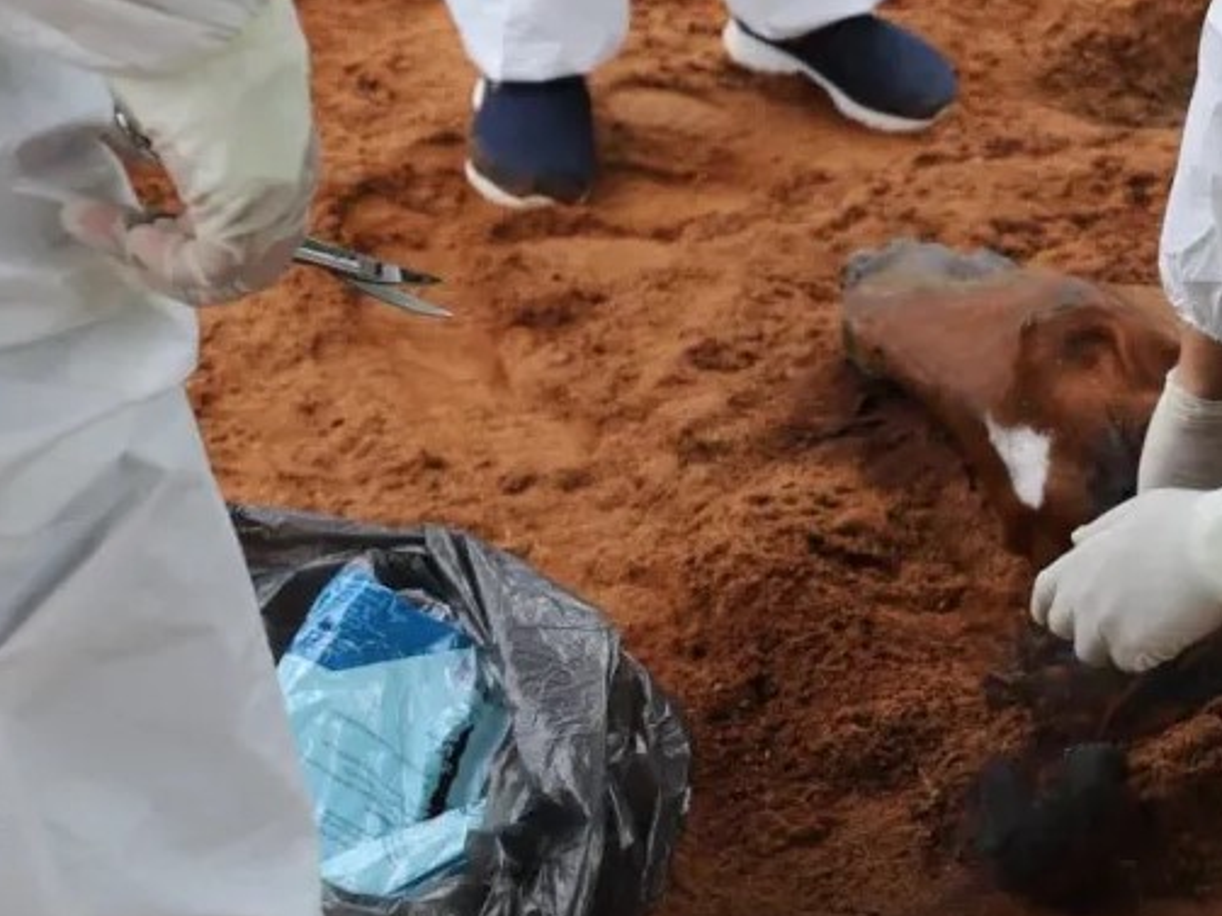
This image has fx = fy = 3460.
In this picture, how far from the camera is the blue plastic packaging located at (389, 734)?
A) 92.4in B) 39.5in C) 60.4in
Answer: A
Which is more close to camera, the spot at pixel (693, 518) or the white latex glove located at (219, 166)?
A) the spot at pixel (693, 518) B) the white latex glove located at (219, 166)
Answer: B
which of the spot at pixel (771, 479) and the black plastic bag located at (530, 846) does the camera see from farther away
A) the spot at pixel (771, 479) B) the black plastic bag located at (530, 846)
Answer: A
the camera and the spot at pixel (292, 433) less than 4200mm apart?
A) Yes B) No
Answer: A
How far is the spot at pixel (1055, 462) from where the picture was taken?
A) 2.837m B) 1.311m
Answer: A
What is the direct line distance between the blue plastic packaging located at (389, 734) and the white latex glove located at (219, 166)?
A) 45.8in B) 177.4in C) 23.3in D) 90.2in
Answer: C
